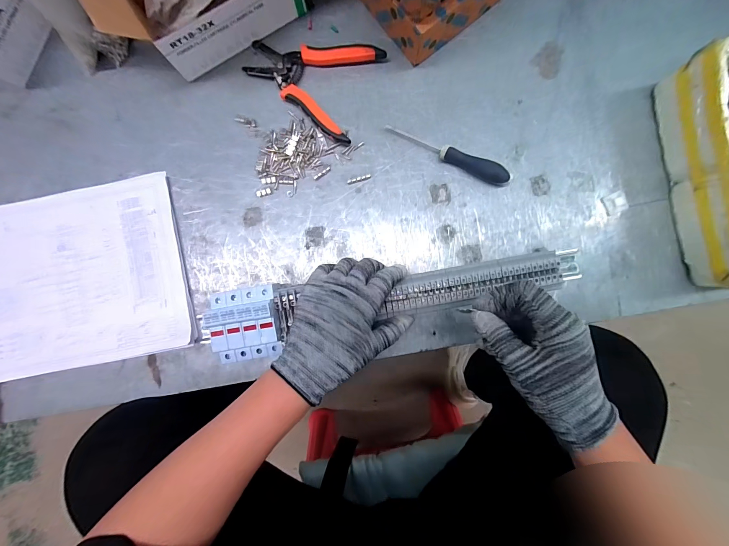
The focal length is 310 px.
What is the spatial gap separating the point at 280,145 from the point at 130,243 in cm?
21.8

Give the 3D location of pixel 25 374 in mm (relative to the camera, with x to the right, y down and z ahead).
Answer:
(-408, 123, 375)

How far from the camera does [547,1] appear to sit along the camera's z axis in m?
0.38

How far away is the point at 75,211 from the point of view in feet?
1.25

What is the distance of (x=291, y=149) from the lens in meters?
0.38

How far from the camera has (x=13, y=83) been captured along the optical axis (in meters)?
0.39

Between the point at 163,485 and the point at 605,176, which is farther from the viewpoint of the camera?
the point at 605,176

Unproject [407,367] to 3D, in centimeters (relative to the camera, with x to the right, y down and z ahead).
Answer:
(10.9, 23.7, 78.6)

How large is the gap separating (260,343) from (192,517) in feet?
0.48

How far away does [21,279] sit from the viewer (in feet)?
1.24

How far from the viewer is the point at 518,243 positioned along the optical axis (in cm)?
38.0

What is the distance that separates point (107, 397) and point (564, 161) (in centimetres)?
62.0

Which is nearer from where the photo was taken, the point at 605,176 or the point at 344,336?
the point at 344,336

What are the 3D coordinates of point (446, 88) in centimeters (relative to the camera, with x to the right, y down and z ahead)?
(10.2, -23.0, 38.8)

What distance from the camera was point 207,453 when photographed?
262mm

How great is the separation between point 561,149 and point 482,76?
13.2cm

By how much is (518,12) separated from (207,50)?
37.7 centimetres

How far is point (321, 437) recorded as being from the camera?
0.70 meters

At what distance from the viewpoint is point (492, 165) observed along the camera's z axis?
36.3 cm

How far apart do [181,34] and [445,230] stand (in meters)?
0.36
